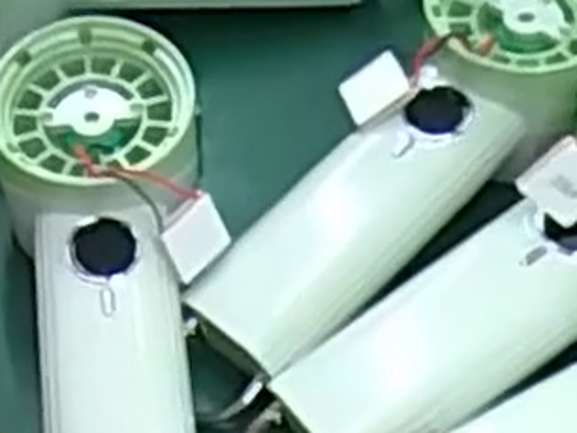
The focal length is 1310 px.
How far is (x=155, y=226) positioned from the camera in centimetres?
37.7

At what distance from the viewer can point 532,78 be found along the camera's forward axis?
415 millimetres

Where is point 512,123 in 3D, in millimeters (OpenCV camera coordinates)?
(69, -29, 418)

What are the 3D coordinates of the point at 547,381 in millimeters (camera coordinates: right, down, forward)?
(71, 45, 376)

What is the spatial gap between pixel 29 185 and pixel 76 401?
0.065 m

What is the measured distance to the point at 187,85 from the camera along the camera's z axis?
400 millimetres

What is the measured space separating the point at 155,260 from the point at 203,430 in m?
0.054

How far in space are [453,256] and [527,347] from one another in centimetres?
3.4

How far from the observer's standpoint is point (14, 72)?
0.399m

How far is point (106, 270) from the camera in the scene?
374mm

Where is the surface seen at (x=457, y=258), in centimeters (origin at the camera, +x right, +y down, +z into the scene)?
(4.9, 1.2, 39.3)

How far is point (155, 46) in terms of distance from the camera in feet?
1.313

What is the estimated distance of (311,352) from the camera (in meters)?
0.381

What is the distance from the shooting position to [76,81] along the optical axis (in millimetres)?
403

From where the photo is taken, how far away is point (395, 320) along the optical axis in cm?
38.3
